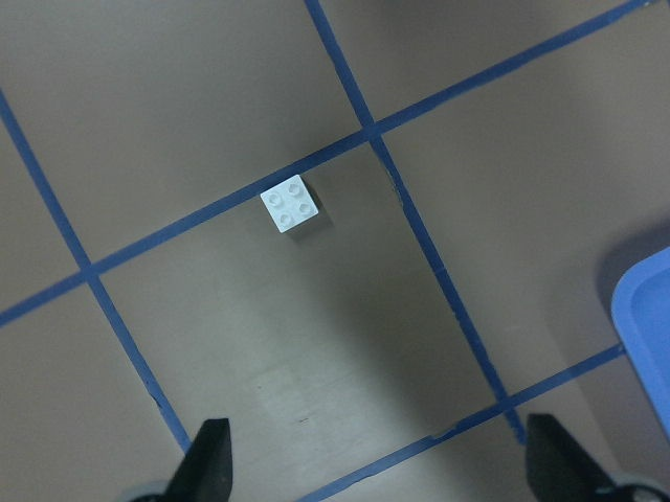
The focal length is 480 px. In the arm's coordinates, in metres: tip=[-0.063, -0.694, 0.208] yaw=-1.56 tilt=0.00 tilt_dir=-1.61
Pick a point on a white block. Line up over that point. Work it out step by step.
White block: pixel (290, 204)
Where the gripper would land: (353, 296)
Gap right in the picture ≈ -0.046 m
Gap up in the picture ≈ 0.072 m
Picture right, in the arm's axes = (cos(yaw), sin(yaw)) = (cos(-1.56), sin(-1.56)) = (0.011, -1.000)
Picture up, in the arm's axes = (-sin(yaw), cos(yaw)) = (1.000, 0.011)
Move = gap right · picture right + gap up · picture up = -0.046 · (0.011, -1.000) + 0.072 · (1.000, 0.011) = (0.071, 0.047) m
Target = tip + move = (-0.063, -0.694) + (0.071, 0.047) = (0.008, -0.647) m
Length of the move = √(0.071² + 0.047²) = 0.085 m
Already lined up (within 0.02 m)? 0.085 ≥ 0.02, so no
